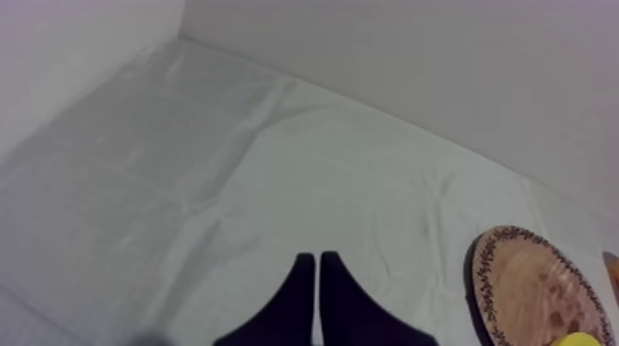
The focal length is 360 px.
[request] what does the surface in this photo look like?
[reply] it's a pale, whitish sheet with some creases, laid out next to plain light walls.
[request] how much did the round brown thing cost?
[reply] there's no way to tell its price from the photo.
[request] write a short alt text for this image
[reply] dark gripper fingers reach over a creased pale surface, with a round brown patterned item at the lower right.
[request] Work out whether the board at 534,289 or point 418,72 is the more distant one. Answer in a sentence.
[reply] Seen from the camera, of the board at 534,289 and point 418,72 the further one is point 418,72.
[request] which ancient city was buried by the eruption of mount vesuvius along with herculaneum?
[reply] pompeii
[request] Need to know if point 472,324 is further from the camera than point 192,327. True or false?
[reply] true
